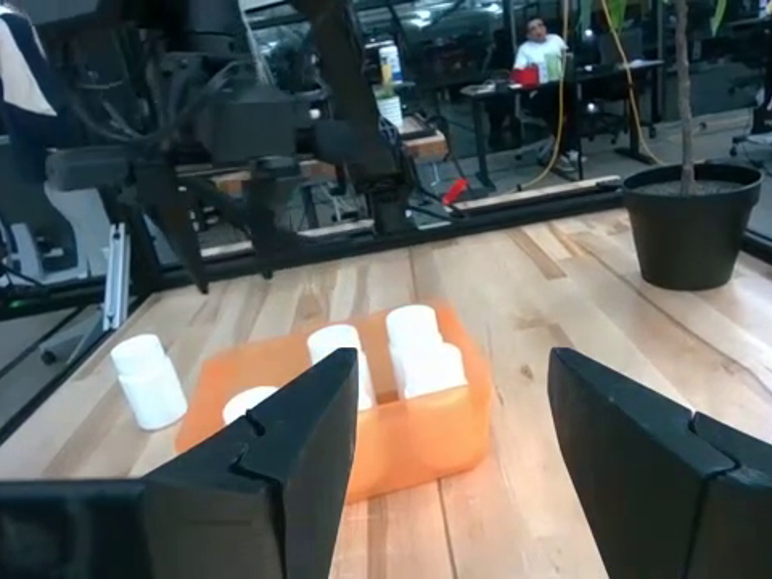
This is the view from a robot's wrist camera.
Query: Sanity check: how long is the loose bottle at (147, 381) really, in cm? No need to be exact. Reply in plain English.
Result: The longest side of the loose bottle at (147, 381) is approximately 8cm.
